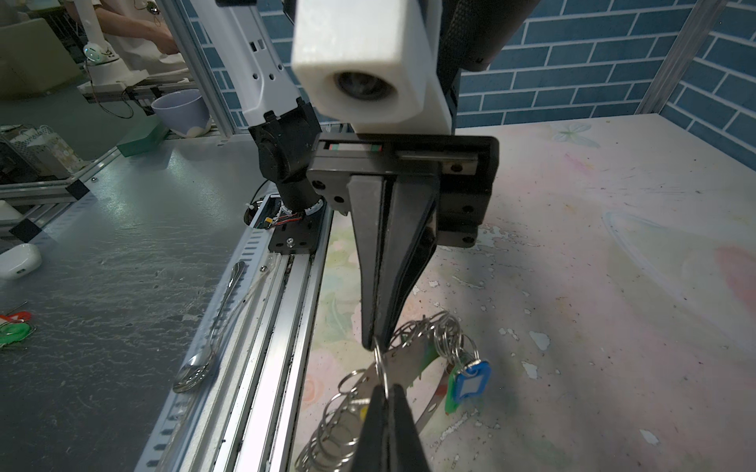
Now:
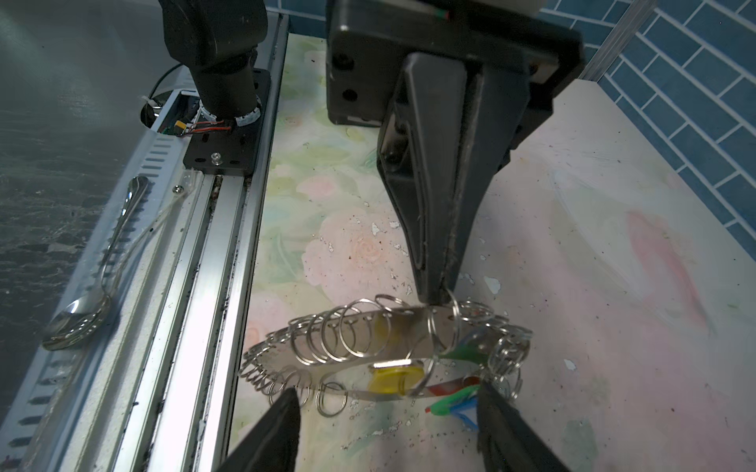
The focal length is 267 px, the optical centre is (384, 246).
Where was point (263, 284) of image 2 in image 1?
[320, 342]
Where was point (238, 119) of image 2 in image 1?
[306, 210]
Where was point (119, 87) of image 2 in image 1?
[233, 200]
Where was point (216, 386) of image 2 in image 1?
[280, 432]
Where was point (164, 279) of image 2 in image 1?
[249, 339]
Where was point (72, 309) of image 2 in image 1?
[192, 362]
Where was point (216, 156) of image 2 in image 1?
[290, 240]
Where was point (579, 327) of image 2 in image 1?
[659, 390]
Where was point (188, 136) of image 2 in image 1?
[272, 227]
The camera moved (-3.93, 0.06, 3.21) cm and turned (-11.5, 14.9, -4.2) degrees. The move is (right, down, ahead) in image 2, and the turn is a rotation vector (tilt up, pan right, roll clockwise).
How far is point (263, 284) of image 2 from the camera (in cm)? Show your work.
In image 1: (320, 342)
Lens distortion: small
Without the rotation = (320, 342) rotated by (11.5, -14.9, 4.2) degrees = (240, 284)
Parallax in x = 240 − 263 = -23 px
Pixels from centre = 240 − 384 = -144 px
Depth = (focal length × move right − pixels from centre × move ahead) ÷ parallax = (267 × (-3.93) − (-144) × 3.21) ÷ (-23) = (-1049.31 − (-462.24)) ÷ (-23) = -587.07 ÷ (-23) = 25.5 cm
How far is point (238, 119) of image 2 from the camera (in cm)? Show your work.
In image 1: (306, 210)
Lens distortion: small, but non-square pixels can throw off triangulation
Depth ≈ 32.2 cm
